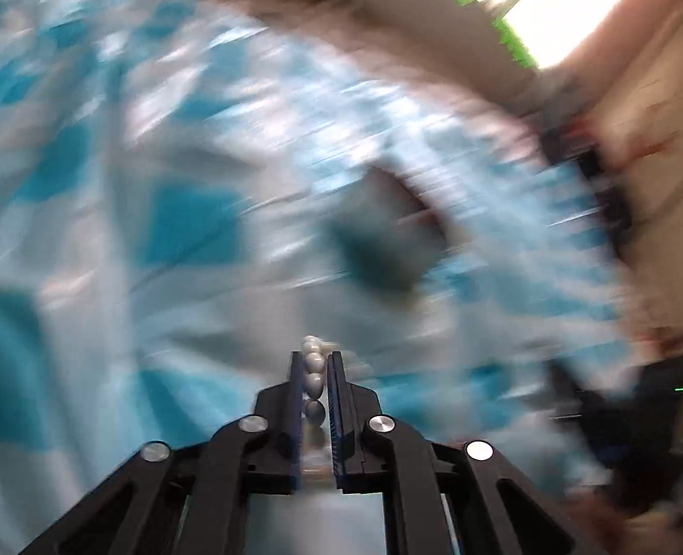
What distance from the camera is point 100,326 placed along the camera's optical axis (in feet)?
0.32

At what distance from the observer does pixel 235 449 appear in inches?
2.57

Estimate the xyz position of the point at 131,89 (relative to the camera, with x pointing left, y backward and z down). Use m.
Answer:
(0.140, -0.156, -0.131)

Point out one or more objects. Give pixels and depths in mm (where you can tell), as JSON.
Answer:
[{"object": "window", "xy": [579, 1]}, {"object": "round metal tin", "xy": [385, 235], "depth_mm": 207}, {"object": "white pearl bracelet", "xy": [313, 381]}]

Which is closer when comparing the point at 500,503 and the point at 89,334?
the point at 500,503

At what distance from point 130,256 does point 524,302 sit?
37.5cm

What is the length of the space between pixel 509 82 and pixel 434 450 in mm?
1523

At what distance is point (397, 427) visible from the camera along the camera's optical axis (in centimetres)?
7.8

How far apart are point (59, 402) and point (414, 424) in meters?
0.17

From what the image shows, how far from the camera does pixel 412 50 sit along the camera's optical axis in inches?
32.15

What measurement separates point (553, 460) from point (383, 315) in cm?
20.5

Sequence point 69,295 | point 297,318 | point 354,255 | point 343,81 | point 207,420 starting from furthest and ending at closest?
point 343,81 → point 354,255 → point 297,318 → point 207,420 → point 69,295

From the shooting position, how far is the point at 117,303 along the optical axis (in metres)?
0.12

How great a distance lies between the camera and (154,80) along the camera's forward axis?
179mm

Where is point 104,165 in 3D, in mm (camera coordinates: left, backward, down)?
(130, -134, -64)

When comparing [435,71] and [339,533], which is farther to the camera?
[435,71]

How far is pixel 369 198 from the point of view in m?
0.21

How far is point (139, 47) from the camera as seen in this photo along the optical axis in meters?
0.18
